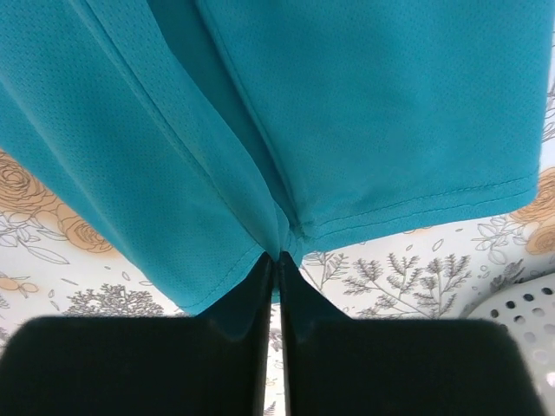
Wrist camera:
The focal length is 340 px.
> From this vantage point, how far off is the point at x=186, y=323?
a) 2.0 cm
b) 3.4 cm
b
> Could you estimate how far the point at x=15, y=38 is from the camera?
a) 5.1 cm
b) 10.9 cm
b
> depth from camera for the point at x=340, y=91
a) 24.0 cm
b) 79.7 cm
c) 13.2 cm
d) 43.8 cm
c
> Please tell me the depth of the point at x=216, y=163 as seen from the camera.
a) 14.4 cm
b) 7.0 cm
a
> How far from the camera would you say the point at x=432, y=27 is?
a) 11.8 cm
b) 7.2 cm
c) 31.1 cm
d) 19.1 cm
a
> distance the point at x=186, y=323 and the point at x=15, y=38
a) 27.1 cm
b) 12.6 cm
b
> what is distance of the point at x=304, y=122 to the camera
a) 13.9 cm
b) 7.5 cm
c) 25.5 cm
a
